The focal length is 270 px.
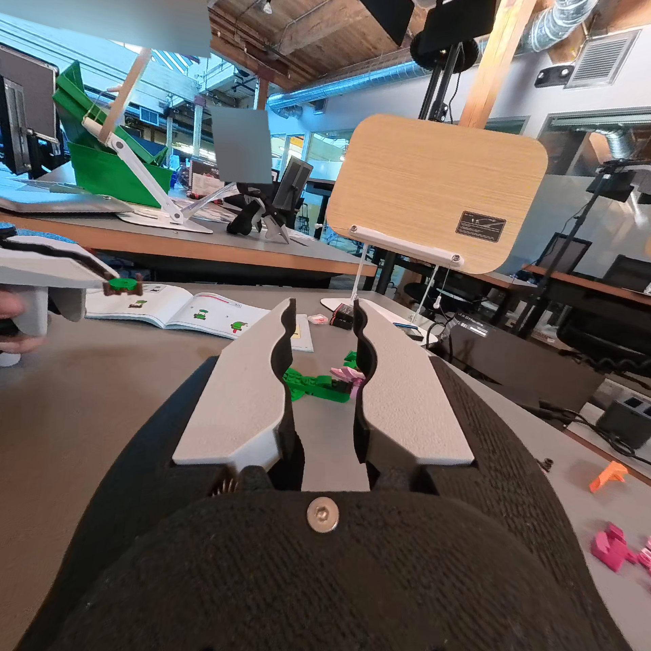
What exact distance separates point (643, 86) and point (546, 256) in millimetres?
2155

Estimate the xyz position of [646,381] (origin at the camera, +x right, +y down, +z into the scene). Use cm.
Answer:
(220.3, 38.2, 187.3)

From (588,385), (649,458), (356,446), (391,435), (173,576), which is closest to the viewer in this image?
(173,576)

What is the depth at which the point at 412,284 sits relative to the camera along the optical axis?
2.41 metres

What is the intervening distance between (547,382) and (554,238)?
7.035 feet

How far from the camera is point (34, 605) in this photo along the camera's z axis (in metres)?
0.12

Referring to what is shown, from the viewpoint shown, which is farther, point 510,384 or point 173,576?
point 510,384

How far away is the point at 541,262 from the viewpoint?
2030 millimetres

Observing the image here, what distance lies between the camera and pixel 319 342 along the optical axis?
424 mm

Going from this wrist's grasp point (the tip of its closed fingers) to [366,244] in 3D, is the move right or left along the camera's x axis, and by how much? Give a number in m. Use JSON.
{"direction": "right", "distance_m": 0.084}

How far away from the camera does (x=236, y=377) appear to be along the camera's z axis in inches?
3.37

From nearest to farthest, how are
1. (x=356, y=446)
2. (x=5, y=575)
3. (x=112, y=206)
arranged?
(x=5, y=575), (x=356, y=446), (x=112, y=206)

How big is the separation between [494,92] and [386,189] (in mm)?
2844

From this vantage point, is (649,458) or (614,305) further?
(614,305)

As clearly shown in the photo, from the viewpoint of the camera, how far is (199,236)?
535 millimetres

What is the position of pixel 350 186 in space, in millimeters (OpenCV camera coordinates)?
(48, -273, 538)

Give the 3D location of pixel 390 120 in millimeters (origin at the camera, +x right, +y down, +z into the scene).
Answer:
(122, -386, 515)

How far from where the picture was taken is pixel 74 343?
280 millimetres

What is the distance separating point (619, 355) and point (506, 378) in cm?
195.6

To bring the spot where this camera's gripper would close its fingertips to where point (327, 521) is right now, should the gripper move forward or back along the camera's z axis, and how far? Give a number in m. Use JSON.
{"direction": "back", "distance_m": 0.101}

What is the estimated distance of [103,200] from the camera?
49.4 cm

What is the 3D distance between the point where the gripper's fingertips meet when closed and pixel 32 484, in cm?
20.3

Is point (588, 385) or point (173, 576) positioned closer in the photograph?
point (173, 576)

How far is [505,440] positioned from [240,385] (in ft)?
0.24

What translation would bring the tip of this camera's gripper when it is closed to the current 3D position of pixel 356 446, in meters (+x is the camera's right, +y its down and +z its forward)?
(0.028, 0.118, 0.083)

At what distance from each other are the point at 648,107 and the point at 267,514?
14.141 feet

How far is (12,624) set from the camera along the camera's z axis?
0.374 feet
